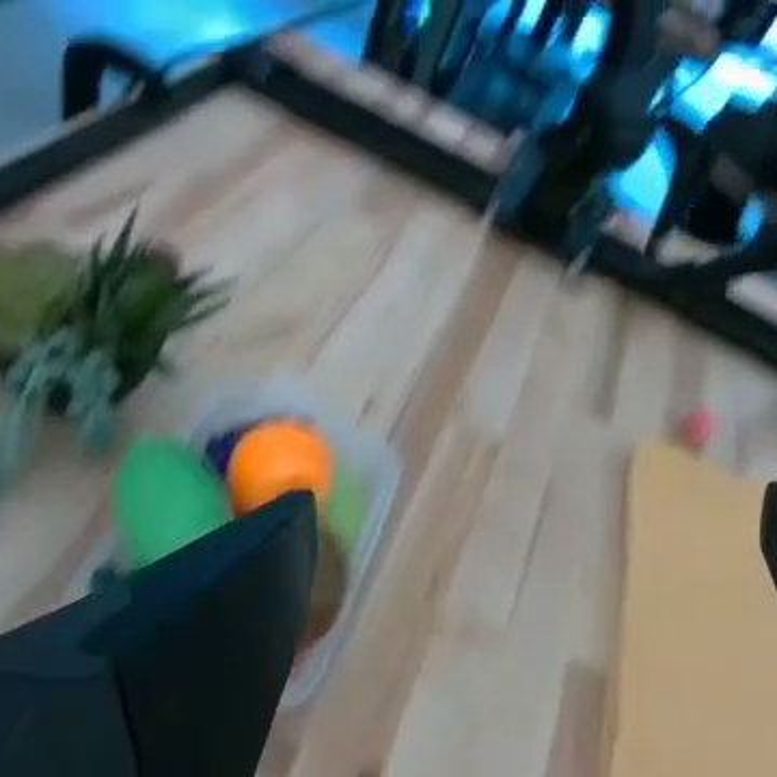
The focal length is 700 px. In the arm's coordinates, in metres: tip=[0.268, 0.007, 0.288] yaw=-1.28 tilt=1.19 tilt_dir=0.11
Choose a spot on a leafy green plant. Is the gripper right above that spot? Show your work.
Leafy green plant: at (74, 314)
Spot straight below the gripper: below the picture
Offset right in the picture ≈ -0.150 m
Offset up in the picture ≈ 0.233 m
Picture right, in the arm's axes = (cos(yaw), sin(yaw)) = (cos(-1.28), sin(-1.28)) = (0.287, -0.958)
Picture up, in the arm's axes = (-sin(yaw), cos(yaw)) = (0.958, 0.287)
Move = offset right * picture right + offset up * picture up = -0.150 * (0.287, -0.958) + 0.233 * (0.958, 0.287) = (0.180, 0.211) m
Target = tip + move = (0.268, 0.007) + (0.180, 0.211) = (0.448, 0.218) m
Length of the move = sqrt(0.180^2 + 0.211^2) = 0.277 m
Lined up (within 0.02 m)? 0.277 >= 0.02, so no
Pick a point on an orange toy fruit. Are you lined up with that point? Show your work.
Orange toy fruit: at (281, 456)
Spot straight below the gripper: below the picture
Offset right in the picture ≈ -0.027 m
Offset up in the picture ≈ 0.166 m
Picture right, in the arm's axes = (cos(yaw), sin(yaw)) = (cos(-1.28), sin(-1.28)) = (0.287, -0.958)
Picture up, in the arm's axes = (-sin(yaw), cos(yaw)) = (0.958, 0.287)
Move = offset right * picture right + offset up * picture up = -0.027 * (0.287, -0.958) + 0.166 * (0.958, 0.287) = (0.151, 0.074) m
Target = tip + move = (0.268, 0.007) + (0.151, 0.074) = (0.419, 0.081) m
Length of the move = sqrt(0.151^2 + 0.074^2) = 0.168 m
Lined up (within 0.02 m)? 0.168 >= 0.02, so no
